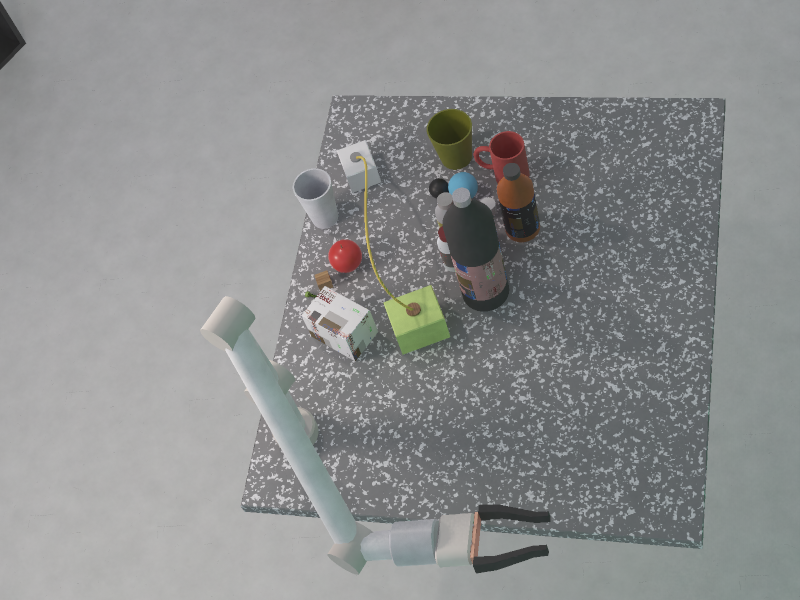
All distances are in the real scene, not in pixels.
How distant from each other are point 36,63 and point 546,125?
2.140 m

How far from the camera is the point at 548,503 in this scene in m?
2.346

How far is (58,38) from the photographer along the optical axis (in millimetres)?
4349

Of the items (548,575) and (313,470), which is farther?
(548,575)

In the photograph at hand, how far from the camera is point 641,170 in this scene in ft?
8.704

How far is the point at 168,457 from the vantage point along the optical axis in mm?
3519

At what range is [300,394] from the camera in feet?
8.336

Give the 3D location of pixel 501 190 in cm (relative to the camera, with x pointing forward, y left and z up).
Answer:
(251.3, -18.3, 19.7)

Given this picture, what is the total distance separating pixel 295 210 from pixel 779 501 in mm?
1504

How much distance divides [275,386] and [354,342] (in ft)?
1.152

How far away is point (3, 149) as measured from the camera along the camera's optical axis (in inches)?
163.55

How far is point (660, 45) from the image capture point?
12.794 ft

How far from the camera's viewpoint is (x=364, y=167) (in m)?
2.707

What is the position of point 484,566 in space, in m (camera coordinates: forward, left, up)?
(2.150, -0.130, -0.410)

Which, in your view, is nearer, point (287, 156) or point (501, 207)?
point (501, 207)

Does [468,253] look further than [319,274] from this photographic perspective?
No

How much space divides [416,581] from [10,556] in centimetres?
102.7
